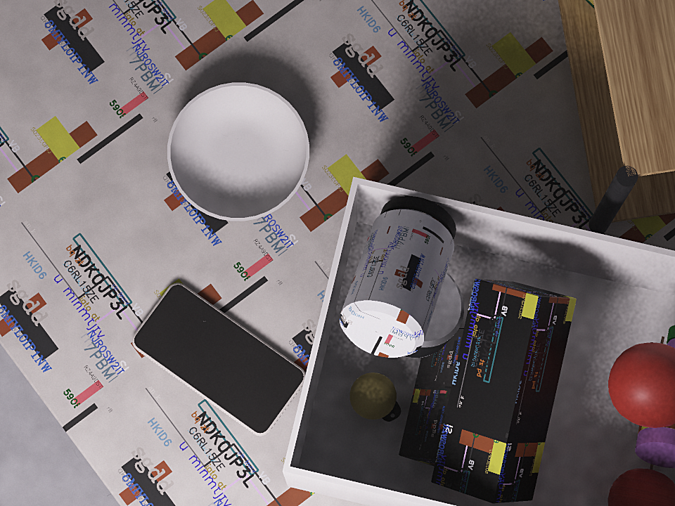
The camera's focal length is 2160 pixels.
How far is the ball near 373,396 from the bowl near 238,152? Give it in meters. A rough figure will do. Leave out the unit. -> 0.3
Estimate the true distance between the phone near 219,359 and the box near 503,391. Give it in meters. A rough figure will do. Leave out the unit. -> 0.3
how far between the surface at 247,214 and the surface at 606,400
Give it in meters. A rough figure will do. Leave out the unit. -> 0.4
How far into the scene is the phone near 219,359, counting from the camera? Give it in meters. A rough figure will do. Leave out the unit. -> 2.0
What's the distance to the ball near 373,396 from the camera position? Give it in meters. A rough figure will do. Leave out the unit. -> 2.0
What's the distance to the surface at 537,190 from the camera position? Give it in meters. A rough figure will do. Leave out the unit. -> 2.0
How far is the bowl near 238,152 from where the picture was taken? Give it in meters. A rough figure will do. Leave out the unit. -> 2.0
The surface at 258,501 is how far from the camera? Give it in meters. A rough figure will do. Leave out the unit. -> 2.0
